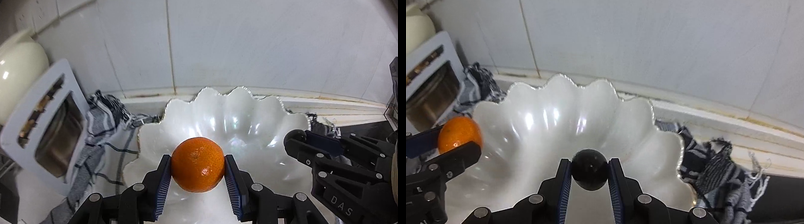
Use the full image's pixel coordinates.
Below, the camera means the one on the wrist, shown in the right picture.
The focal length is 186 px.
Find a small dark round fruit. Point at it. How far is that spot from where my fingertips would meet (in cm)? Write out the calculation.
Where the fingertips would meet: at (591, 164), depth ≈ 12.9 cm
Small dark round fruit: at (590, 169), depth ≈ 11.4 cm
Forward = object depth - fingertip depth = 11.4 - 12.9 = -1.5 cm
Right of the fingertips ≈ -0.1 cm
Down from the fingertips ≈ -0.1 cm
Straight-line distance = √(forward² + right² + down²) = √((-1.5)² + (-0.1)² + (-0.1)²) = 1.5 cm
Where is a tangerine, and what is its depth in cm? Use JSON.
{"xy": [459, 134], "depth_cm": 12.2}
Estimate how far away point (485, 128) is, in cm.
22.6
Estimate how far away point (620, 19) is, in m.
0.19
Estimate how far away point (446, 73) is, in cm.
29.1
